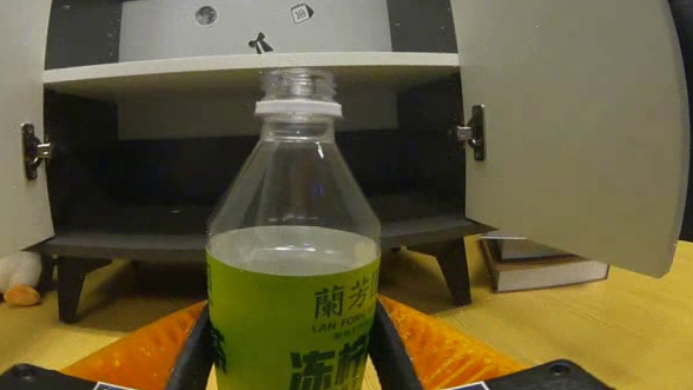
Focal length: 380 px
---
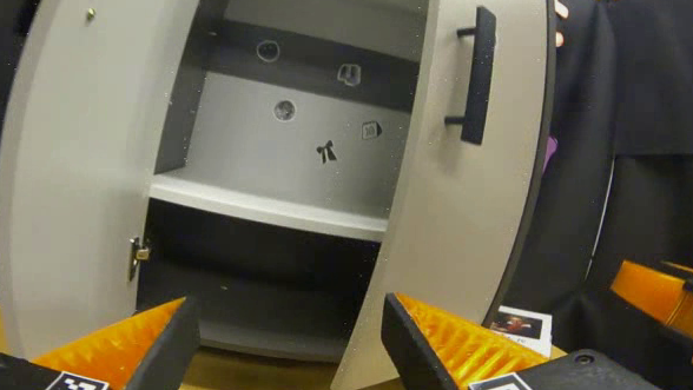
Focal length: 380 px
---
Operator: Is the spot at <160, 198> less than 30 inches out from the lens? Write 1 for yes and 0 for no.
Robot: 1
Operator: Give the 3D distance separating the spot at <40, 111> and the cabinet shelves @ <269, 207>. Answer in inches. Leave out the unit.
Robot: 12.2
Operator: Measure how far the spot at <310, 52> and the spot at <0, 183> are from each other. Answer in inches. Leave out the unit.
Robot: 23.5
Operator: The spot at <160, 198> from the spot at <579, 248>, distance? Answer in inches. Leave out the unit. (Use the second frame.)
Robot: 51.0
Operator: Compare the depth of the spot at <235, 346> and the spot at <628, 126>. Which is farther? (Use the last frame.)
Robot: spot at <628, 126>
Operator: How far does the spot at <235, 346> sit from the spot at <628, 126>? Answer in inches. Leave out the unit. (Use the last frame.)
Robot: 53.0
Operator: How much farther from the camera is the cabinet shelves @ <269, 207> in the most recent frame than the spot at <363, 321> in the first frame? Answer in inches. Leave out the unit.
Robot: 12.4
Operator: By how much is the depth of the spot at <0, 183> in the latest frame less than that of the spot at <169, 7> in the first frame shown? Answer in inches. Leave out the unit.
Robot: 15.3
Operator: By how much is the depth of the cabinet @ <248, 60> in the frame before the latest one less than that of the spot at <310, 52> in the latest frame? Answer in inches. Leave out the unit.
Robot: 12.4
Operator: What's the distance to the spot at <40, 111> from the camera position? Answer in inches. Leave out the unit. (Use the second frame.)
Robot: 5.2
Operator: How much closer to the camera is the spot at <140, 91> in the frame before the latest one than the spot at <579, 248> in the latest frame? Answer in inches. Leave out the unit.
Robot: 29.6
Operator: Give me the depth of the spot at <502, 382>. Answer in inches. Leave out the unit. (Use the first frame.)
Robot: 3.2
